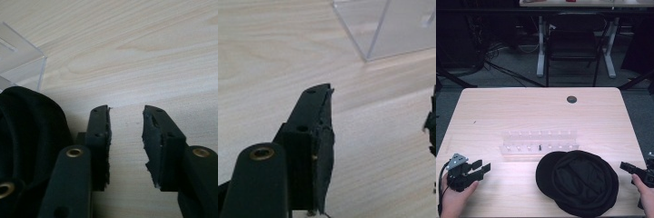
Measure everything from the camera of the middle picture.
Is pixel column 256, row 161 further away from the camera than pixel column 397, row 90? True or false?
False
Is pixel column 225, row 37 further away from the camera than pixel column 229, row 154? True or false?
True
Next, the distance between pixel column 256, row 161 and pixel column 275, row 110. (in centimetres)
It comes to 9.6 cm.
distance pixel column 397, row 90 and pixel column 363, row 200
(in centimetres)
It's about 7.6 cm.
